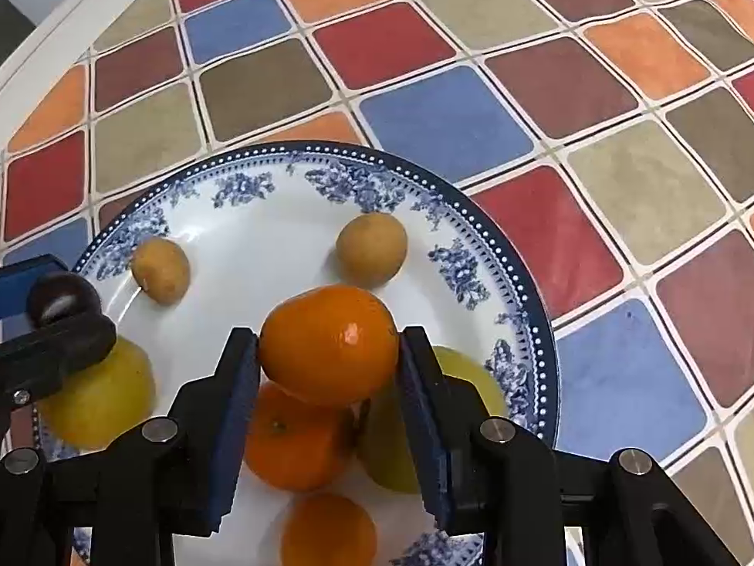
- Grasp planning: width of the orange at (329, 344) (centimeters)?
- Probably around 3.4 cm.
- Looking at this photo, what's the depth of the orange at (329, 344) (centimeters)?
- I'd estimate 10.8 cm.
